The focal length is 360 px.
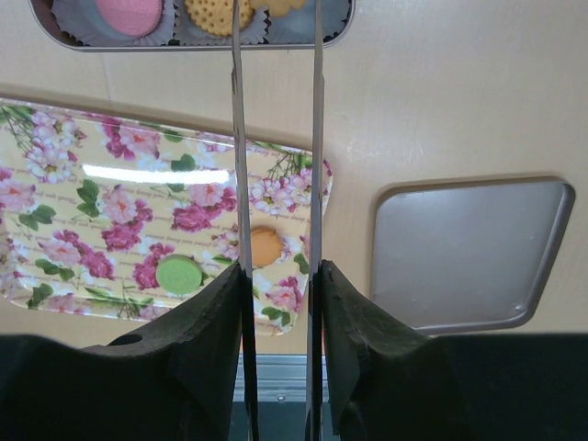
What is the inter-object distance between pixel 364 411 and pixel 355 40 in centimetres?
26.0

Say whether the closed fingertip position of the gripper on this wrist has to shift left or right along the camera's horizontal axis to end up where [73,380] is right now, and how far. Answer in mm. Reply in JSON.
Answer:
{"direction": "left", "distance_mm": 20}

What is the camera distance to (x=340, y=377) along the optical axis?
0.276ft

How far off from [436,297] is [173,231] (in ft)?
0.919

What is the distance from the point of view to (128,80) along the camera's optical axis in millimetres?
269

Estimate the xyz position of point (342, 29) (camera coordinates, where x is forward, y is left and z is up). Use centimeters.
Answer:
(24.8, -3.2, 13.3)

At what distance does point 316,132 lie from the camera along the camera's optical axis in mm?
290

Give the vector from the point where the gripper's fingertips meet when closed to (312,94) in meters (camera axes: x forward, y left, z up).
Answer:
(0.130, -0.018, 0.119)

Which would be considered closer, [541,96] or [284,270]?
[541,96]

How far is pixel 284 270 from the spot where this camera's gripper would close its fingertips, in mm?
215

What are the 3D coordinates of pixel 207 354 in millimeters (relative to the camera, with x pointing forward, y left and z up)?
(84, 21, -30)

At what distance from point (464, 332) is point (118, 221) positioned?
38.8 cm

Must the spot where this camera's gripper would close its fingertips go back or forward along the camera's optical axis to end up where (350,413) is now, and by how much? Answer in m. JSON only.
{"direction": "back", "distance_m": 0.079}

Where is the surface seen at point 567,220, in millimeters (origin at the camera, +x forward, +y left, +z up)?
(342, -259, 2)

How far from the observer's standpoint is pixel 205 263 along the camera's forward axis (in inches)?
13.87

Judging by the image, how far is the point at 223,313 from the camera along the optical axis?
102 mm

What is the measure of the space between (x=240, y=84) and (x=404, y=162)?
15.0cm

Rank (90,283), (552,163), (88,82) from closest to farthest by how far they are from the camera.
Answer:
(88,82) < (552,163) < (90,283)

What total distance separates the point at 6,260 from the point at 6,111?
146 millimetres

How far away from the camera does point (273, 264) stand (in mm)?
357

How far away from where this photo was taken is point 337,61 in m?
0.268

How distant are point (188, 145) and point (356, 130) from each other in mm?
137

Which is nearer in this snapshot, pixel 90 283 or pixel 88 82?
pixel 88 82

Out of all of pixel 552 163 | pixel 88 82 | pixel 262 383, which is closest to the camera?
pixel 88 82

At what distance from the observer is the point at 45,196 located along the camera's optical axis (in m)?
0.310

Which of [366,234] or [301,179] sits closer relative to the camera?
[301,179]

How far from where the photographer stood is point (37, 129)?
28.1cm
